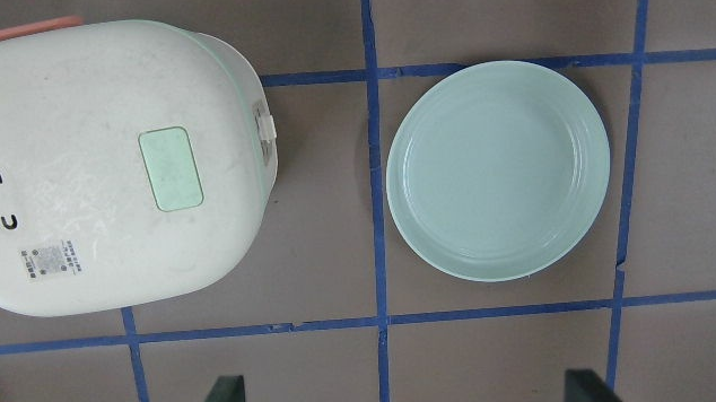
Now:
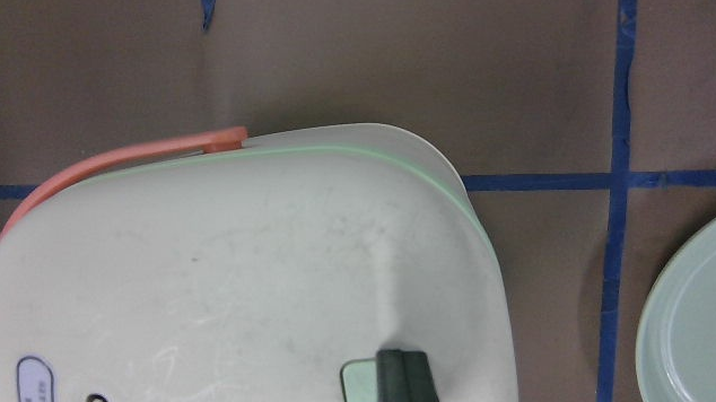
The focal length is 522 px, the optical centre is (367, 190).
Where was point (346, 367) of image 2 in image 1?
[141, 136]
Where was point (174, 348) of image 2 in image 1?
[38, 133]
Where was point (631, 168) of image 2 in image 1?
[378, 65]
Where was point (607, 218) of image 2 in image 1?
[366, 101]
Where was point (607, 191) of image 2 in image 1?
[364, 82]
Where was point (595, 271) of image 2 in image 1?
[363, 140]
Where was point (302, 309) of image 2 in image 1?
[112, 103]
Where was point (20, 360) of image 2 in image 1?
out of view
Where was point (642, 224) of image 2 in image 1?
[389, 104]
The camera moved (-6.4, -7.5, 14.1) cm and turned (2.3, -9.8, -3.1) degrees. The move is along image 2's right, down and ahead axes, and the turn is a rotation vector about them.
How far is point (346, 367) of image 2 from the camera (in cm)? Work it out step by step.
Same point in image 1: (141, 136)
Lens distortion: small
With the camera's turn undone = (141, 136) rotated by (-2.3, 9.8, 3.1) degrees = (244, 150)
Disparity in y = 150 - 367 = -217 px
Pixels from centre = 150 - 190 = -40 px
Depth = (focal length · move down - pixels from centre · move ahead) / disparity = (522 · (-7.5) - (-40) · 14.1) / (-217) = (-3915 - (-564)) / (-217) = -3351 / (-217) = 15.4 cm
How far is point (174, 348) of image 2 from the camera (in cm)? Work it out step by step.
Same point in image 1: (38, 133)
Lens distortion: small
With the camera's turn undone = (38, 133) rotated by (-2.3, 9.8, 3.1) degrees = (155, 144)
Disparity in y = 144 - 348 = -204 px
Pixels from centre = 144 - 190 = -46 px
Depth = (focal length · move down - pixels from centre · move ahead) / disparity = (522 · (-7.5) - (-46) · 14.1) / (-204) = (-3915 - (-648.6)) / (-204) = -3266.4 / (-204) = 16.0 cm
